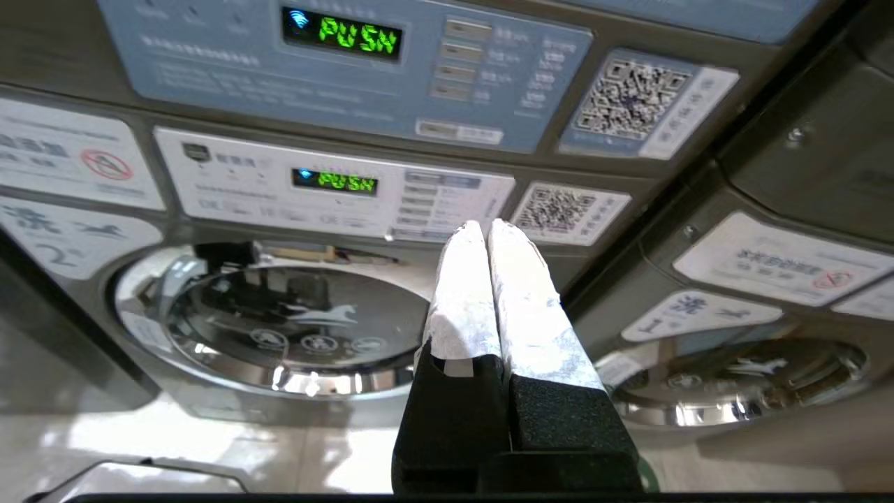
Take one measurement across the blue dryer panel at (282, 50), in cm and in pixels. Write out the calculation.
True span ~ 27.8 cm
Opposite edges: (107, 27), (566, 89)
Span in pixels = sqrt((566 - 107)**2 + (89 - 27)**2) = 463 px
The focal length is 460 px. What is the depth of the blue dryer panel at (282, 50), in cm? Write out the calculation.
Depth = focal length * true span / span in pixels = 460 * 27.8 / 463 = 27.6 cm
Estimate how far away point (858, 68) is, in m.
0.319
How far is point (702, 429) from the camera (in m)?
1.058
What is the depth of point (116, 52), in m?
0.275
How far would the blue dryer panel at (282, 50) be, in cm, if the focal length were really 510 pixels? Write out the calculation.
Depth = focal length * true span / span in pixels = 510 * 27.8 / 463 = 30.6 cm
